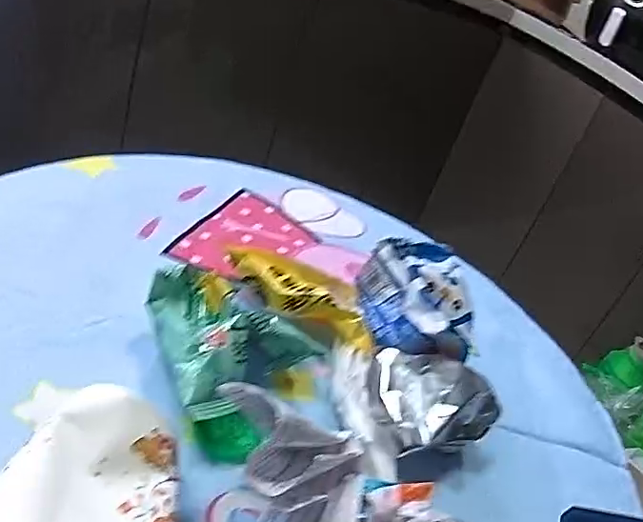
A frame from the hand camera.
nearer item, the surface at (465,41) vs the surface at (254,18): The surface at (254,18)
the surface at (498,142) distance to camera: 1.565 m
the surface at (304,471) distance from the surface at (254,18): 0.895 m
depth of the surface at (492,418): 0.307 m
farther from camera (the surface at (64,344) vs the surface at (304,471)): The surface at (64,344)
